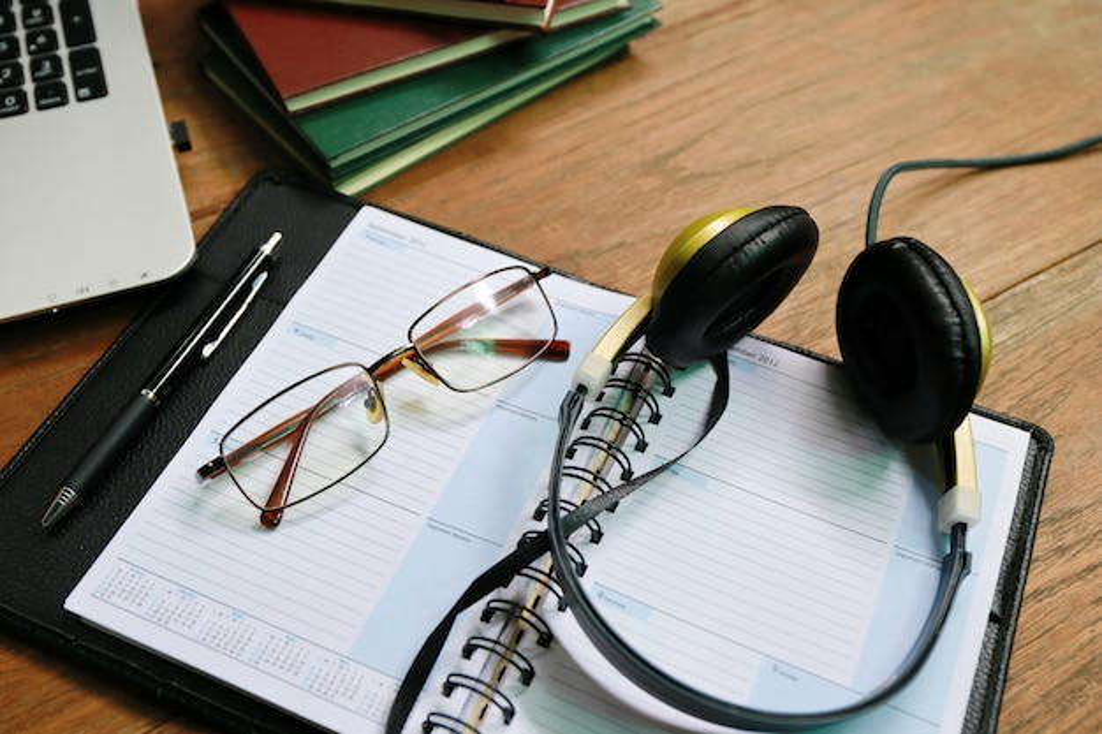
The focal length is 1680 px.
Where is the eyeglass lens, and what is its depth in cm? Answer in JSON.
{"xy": [308, 433], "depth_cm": 57.3}
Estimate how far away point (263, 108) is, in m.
0.66
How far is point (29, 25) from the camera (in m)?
0.64
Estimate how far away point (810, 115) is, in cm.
67.3
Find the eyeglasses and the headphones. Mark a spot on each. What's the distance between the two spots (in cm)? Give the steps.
Eyeglasses: pixel (356, 403), depth ≈ 57.9 cm
Headphones: pixel (882, 365), depth ≈ 56.6 cm
Difference in the image plane ≈ 17.9 cm
Depth difference = 57.9 − 56.6 = 1.3 cm
Total distance = √(difference in the image plane² + depth difference²) = √(17.9² + 1.3²) = 17.9 cm
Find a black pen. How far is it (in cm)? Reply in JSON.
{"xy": [166, 381], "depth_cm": 57.8}
